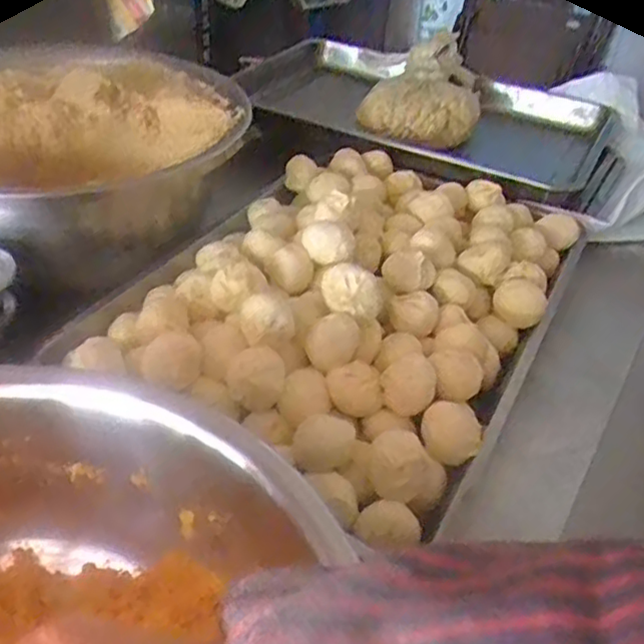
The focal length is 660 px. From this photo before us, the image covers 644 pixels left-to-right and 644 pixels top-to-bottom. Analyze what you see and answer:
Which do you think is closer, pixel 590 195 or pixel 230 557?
pixel 230 557

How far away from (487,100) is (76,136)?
78.0 cm

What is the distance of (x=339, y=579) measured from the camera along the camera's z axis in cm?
25.1

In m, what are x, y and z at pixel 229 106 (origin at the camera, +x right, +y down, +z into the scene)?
(-0.110, -0.256, 0.786)

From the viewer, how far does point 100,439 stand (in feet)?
1.456

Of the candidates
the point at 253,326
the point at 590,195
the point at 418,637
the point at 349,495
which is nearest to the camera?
the point at 418,637

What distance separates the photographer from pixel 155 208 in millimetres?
707

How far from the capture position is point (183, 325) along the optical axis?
0.624 m

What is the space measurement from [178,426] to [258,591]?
0.583 ft

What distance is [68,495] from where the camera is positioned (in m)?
0.462

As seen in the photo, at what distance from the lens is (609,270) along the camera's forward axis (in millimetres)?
973

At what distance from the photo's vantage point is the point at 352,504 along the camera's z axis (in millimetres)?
494

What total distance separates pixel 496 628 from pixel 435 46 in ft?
3.085

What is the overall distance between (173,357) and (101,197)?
0.797ft

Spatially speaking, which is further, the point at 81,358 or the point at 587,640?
the point at 81,358

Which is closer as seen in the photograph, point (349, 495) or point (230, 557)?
point (230, 557)

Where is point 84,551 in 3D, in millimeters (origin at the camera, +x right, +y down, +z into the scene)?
(-170, 164, 472)

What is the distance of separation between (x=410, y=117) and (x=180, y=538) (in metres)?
0.721

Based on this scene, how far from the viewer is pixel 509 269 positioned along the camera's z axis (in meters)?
0.710

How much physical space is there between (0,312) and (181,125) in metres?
0.307

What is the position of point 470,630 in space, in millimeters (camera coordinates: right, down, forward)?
(56, 118, 252)

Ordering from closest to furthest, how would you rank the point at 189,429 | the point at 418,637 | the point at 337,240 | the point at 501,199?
the point at 418,637
the point at 189,429
the point at 337,240
the point at 501,199

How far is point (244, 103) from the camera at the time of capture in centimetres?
78.6
